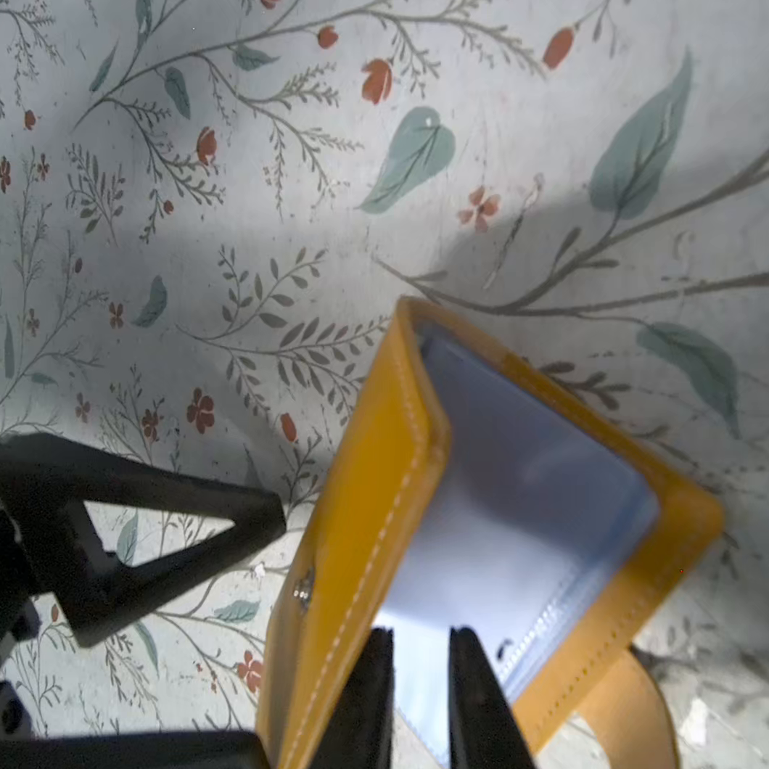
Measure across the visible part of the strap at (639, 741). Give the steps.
Physical span ~ 1.6 cm
Endpoints: (605, 752), (674, 730)
Apparent span = sqrt((674 - 605)**2 + (752 - 730)**2) = 72 px
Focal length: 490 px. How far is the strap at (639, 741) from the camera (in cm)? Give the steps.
Distance from the camera = focal length * physical span / apparent span = 490 * 1.6 / 72 = 10.9 cm
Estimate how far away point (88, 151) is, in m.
0.22
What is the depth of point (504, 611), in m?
0.11
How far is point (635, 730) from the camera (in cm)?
10.9
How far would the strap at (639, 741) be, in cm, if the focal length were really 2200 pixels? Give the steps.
Distance from the camera = focal length * physical span / apparent span = 2200 * 1.6 / 72 = 48.9 cm
